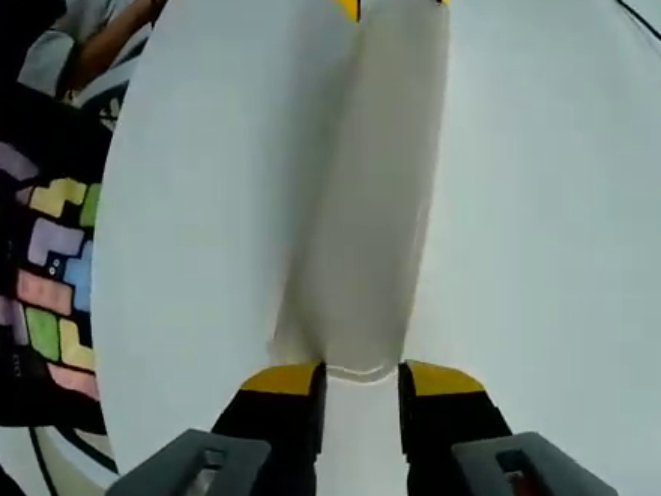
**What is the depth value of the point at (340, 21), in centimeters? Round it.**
Roughly 20 centimeters from the viewpoint.

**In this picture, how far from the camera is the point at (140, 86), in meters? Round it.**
Roughly 0.21 meters.

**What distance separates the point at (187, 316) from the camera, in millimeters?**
168 millimeters, roughly.

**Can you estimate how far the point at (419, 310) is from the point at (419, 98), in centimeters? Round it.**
They're about 11 centimeters apart.

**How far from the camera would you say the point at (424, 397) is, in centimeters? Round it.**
I'd say 8 centimeters.

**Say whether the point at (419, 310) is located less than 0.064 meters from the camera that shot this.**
No.

